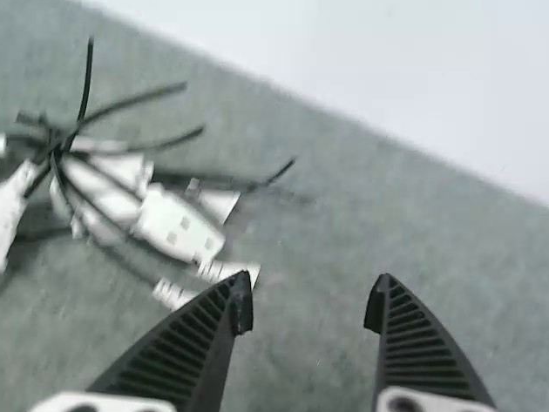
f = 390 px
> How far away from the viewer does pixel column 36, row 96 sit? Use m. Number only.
0.355
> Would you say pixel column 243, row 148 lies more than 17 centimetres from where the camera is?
yes
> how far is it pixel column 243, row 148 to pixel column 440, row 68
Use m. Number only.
0.232
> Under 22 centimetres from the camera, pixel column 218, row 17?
no
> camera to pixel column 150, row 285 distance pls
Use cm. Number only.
26.3
